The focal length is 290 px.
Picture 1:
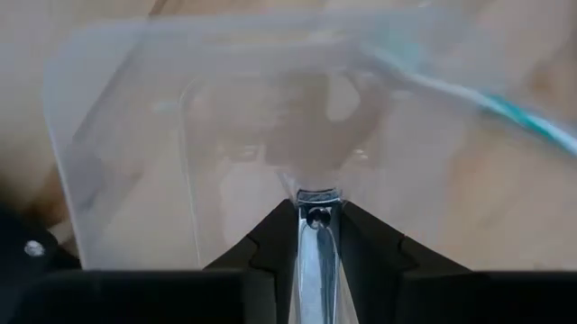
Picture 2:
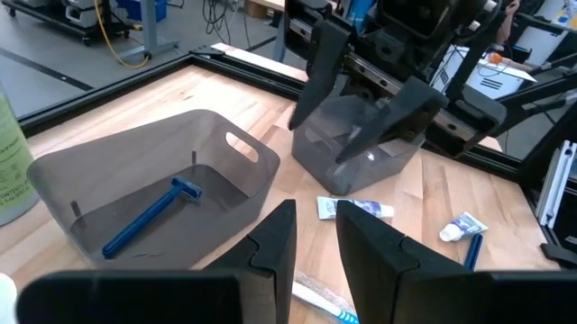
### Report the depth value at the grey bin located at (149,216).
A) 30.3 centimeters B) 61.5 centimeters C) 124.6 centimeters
A)

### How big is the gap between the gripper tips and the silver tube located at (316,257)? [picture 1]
1.5 centimeters

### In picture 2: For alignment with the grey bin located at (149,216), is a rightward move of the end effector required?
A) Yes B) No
B)

